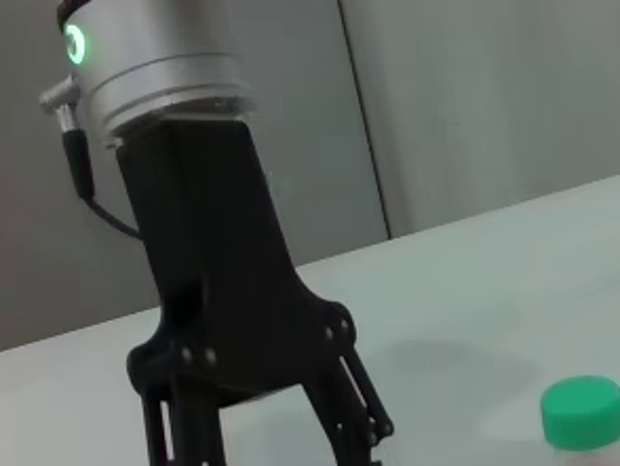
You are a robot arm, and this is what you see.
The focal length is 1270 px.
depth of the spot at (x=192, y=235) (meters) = 0.415
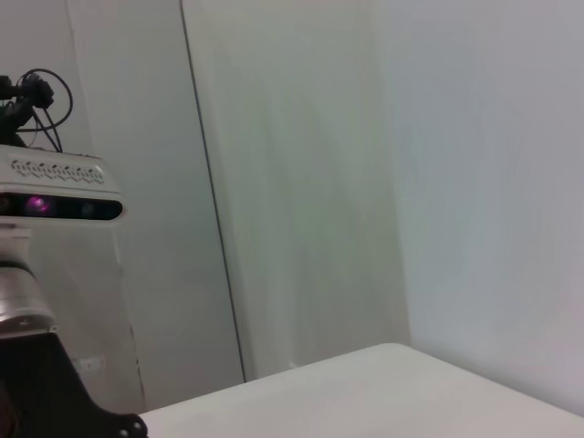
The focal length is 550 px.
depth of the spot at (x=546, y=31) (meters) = 0.496
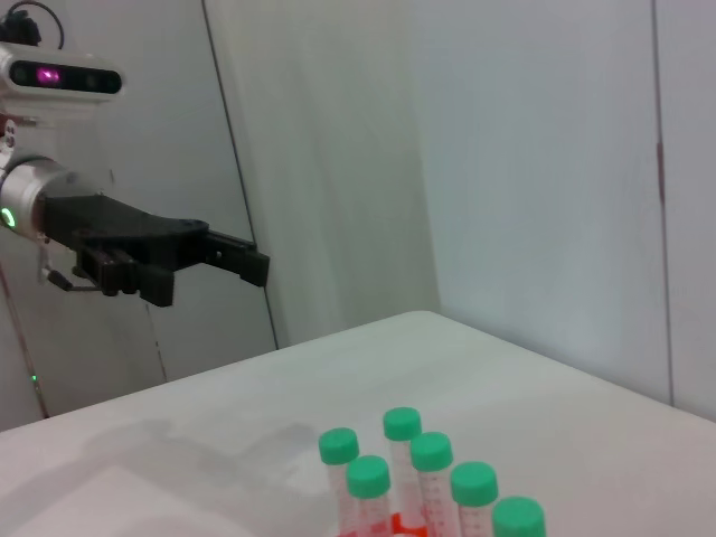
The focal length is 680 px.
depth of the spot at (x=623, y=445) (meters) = 0.547
